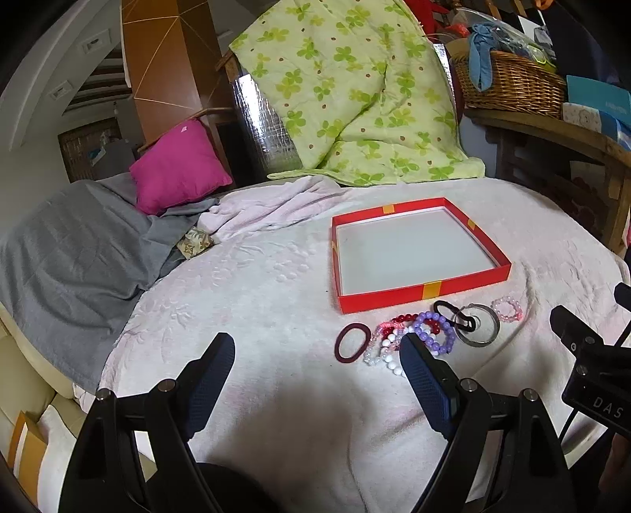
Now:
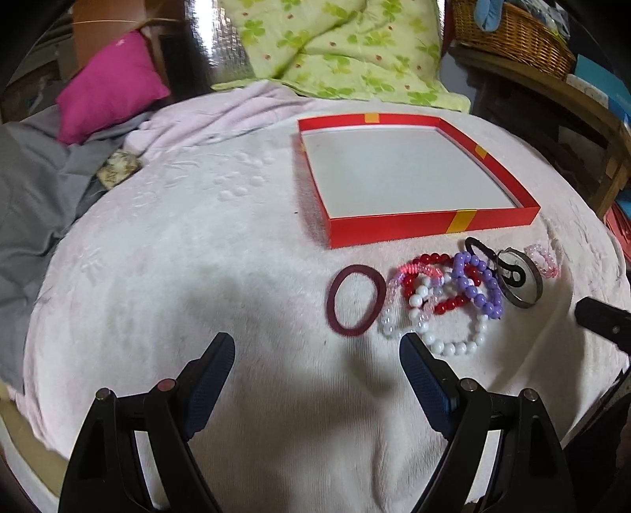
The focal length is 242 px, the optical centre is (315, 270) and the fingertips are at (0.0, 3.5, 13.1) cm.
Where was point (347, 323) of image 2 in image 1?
[345, 356]
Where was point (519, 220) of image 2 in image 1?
[492, 279]
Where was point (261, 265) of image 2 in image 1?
[301, 324]
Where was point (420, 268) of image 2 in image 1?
[393, 324]
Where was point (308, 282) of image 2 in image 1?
[327, 334]
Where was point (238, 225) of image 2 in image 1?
[289, 299]
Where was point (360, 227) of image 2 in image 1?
[358, 301]
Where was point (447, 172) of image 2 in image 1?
[439, 250]
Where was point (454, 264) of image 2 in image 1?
[418, 320]
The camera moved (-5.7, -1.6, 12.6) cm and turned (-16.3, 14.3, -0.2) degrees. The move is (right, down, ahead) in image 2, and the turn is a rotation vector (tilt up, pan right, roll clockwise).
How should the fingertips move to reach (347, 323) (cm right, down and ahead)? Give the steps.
Match in image 1: (345, 356)
Lens distortion: small
Without the rotation = (345, 356) rotated by (16.3, -14.3, 0.2) degrees = (284, 284)
Disparity in x = 284 - 347 = -63 px
Pixels from centre = 284 - 315 = -31 px
Depth = (focal length * move right - pixels from centre * move ahead) / disparity = (242 * (-5.7) - (-31) * 12.6) / (-63) = (-1379.4 - (-390.6)) / (-63) = -988.8 / (-63) = 15.7 cm
Right of the camera = (x - centre x) * depth / focal length = (347 - 315) * 15.7 / 242 = 2.1 cm
Down from the camera = (y - centre y) * depth / focal length = (323 - 270) * 15.7 / 242 = 3.4 cm
Offset = (right, down, depth) - fingertips = (2.1, 3.4, 15.7) - (0.0, 3.5, 13.1) = (2.1, -0.1, 2.6) cm
Would the fingertips close on that exact spot? no
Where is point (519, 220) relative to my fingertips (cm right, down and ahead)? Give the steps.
Match in image 1: (492, 279)
Lens distortion: too large to triangulate
Depth by eye ~ 19.9 cm
Right of the camera ~ 23.5 cm
Down from the camera ~ -5.7 cm
Offset = (right, down, depth) - fingertips = (23.5, -5.7, 19.9) - (0.0, 3.5, 13.1) = (23.5, -9.2, 6.8) cm
Would the fingertips close on that exact spot? no
